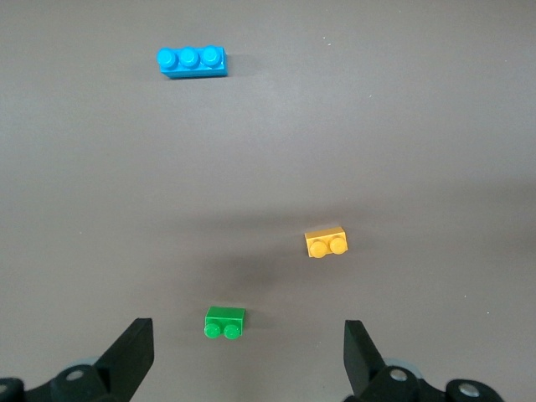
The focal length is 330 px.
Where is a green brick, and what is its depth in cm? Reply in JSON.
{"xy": [224, 322], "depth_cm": 54.0}
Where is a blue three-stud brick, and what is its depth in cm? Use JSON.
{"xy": [192, 61], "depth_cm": 46.2}
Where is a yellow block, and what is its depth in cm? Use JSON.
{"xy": [326, 244], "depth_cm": 50.8}
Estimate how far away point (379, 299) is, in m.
0.57
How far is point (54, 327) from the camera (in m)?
0.59
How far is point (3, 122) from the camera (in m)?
0.52
